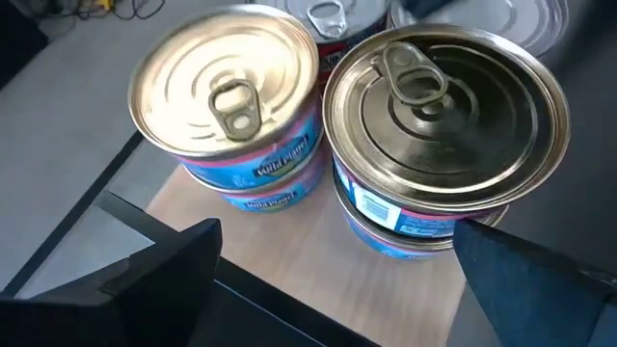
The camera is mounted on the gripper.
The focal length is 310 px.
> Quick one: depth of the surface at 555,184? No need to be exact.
Around 13 inches.
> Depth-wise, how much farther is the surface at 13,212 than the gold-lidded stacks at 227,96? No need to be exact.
Around 55 inches.
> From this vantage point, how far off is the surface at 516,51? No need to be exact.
Around 5 inches.
